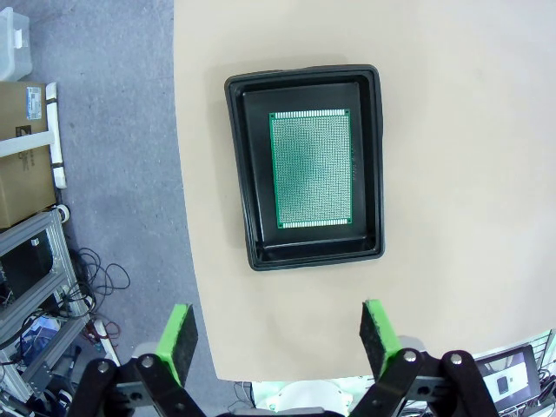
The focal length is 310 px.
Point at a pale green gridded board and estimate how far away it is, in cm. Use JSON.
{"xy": [311, 139], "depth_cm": 30.1}
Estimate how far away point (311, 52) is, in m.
0.277
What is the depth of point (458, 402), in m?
0.075
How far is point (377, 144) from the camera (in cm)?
27.5
